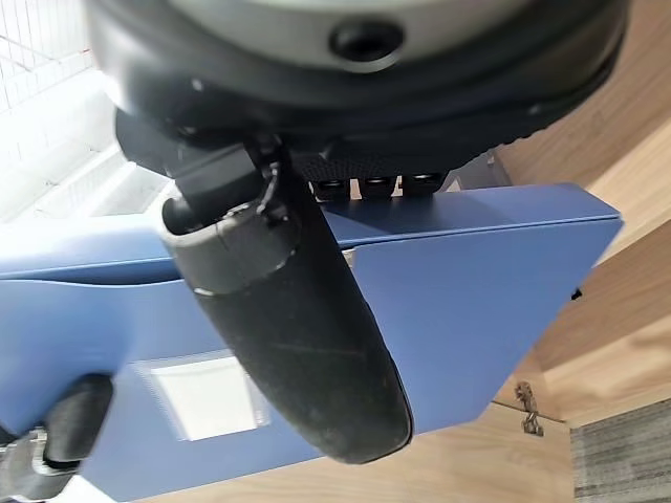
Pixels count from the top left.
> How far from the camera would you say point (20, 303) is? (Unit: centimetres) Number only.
9.7
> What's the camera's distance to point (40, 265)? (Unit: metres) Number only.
0.092
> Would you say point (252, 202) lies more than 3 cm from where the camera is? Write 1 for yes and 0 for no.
1
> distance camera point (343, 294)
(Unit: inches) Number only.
2.7
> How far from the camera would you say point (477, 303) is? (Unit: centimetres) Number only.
13.3
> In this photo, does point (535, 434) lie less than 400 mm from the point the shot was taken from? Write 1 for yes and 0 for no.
0
